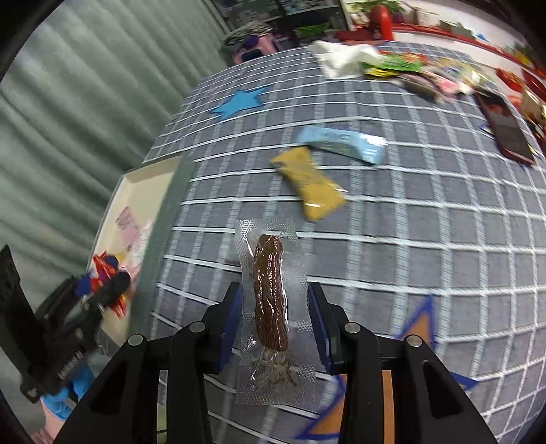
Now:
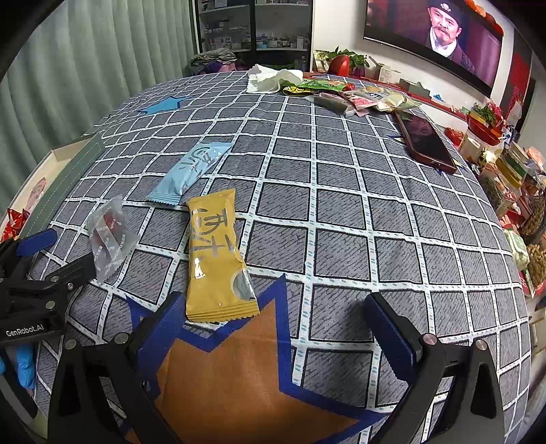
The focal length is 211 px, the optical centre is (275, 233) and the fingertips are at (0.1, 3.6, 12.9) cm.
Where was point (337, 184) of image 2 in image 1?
[456, 199]
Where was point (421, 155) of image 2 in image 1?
[508, 151]
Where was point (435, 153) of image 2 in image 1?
[518, 146]
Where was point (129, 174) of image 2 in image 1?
[253, 197]
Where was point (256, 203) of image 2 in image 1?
[405, 227]
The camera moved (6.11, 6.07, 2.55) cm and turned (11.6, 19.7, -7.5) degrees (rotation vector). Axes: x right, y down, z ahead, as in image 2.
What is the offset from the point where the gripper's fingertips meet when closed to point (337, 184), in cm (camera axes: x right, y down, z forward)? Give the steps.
Match in image 1: (456, 199)
Lens distortion: significant, but it mostly cancels in the depth
Corrected for the turn = (456, 199) rotated by (-11.6, -19.7, 7.5) degrees = (355, 260)
Parallax in y = 260 - 184 = 76 px
Pixels from centre = 260 - 233 = 27 px
Depth = (focal length × move down - pixels from centre × move ahead) / parallax = (211 × 6.07 - 27 × 2.55) / 76 = (1280.77 - 68.85) / 76 = 1211.92 / 76 = 15.9 cm
Right of the camera ≈ 5.0 cm
Down from the camera ≈ -3.9 cm
Offset = (right, down, depth) - fingertips = (5.0, -3.9, 15.9) - (0.1, 3.6, 12.9) = (4.9, -7.5, 3.0) cm
Would the fingertips close on that exact spot? no
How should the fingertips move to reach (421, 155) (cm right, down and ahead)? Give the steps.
Match in image 1: (508, 151)
Lens distortion: too large to triangulate
Estimated depth ≈ 19.2 cm
Right of the camera ≈ 17.3 cm
Down from the camera ≈ -9.2 cm
Offset = (right, down, depth) - fingertips = (17.3, -9.2, 19.2) - (0.1, 3.6, 12.9) = (17.2, -12.8, 6.3) cm
Would the fingertips close on that exact spot? no
